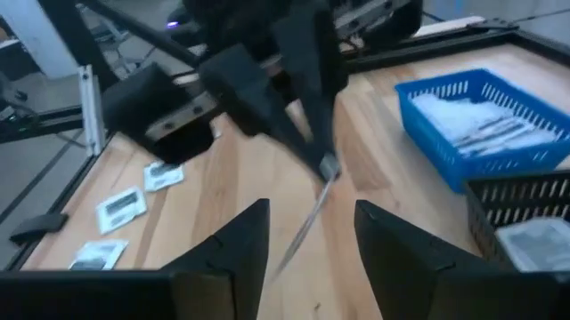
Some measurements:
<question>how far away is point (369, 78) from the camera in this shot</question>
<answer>Around 50.5 cm</answer>
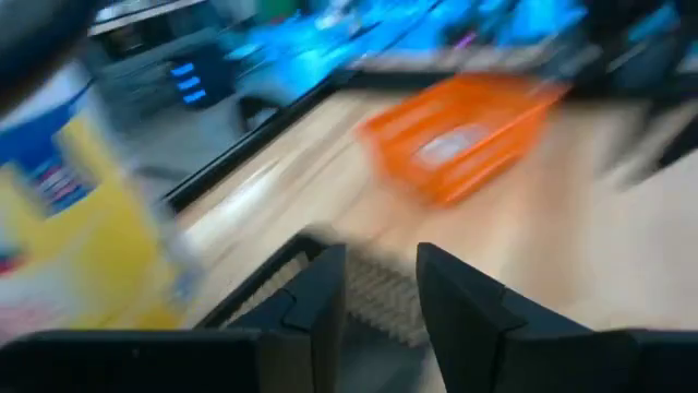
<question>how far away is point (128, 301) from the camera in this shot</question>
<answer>Around 20.5 cm</answer>
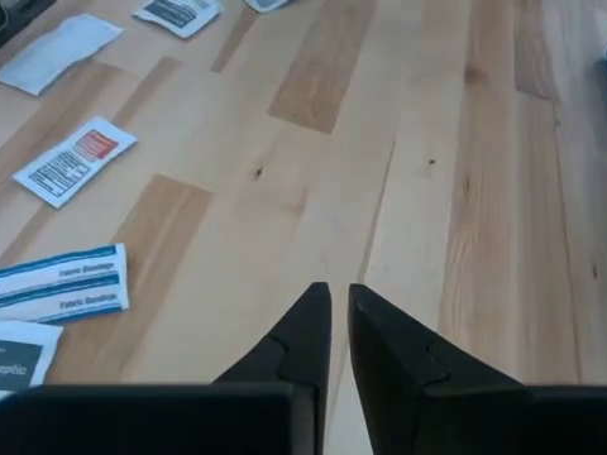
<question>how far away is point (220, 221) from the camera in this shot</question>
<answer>Around 22.8 cm</answer>
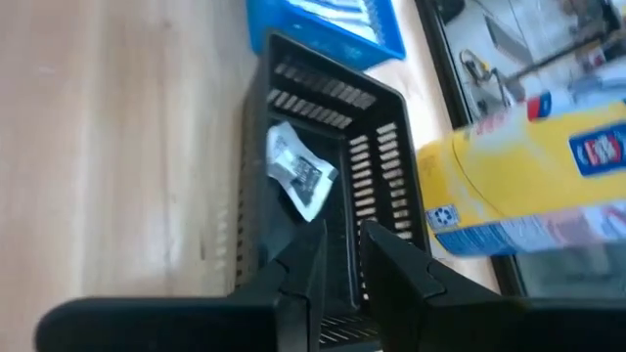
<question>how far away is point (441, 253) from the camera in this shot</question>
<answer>Around 26.1 cm</answer>
